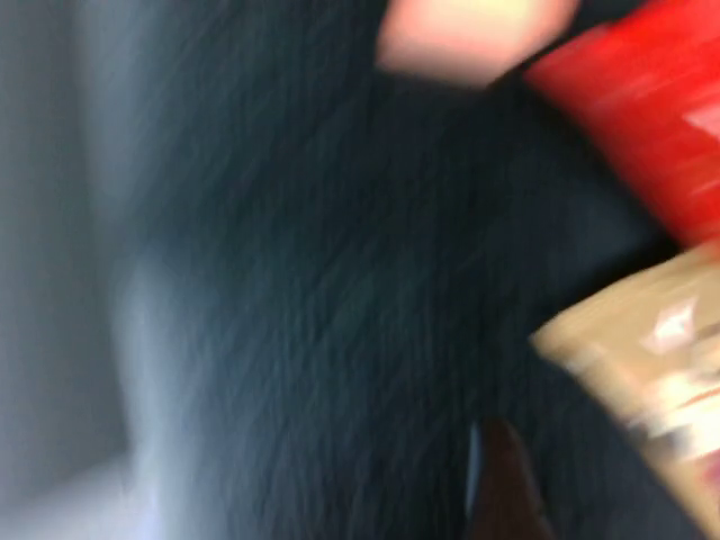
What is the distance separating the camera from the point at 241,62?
0.182 meters

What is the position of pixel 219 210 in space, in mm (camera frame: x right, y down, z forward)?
(-37, -20, 183)

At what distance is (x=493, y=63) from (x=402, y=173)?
3.6 cm

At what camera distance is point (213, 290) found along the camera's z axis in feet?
0.604

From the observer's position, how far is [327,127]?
179 millimetres

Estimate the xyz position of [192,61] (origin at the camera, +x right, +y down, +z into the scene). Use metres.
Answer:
(-0.044, -0.060, 0.185)

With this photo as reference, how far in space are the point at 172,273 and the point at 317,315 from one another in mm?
41

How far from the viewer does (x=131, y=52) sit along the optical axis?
0.622ft

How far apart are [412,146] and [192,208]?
61 millimetres

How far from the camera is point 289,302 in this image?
0.182 m

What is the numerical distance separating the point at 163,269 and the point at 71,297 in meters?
0.034

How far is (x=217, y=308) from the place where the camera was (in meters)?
0.184

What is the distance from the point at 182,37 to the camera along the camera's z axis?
186 millimetres

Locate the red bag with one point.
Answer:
(641, 101)

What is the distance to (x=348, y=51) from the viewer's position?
179mm
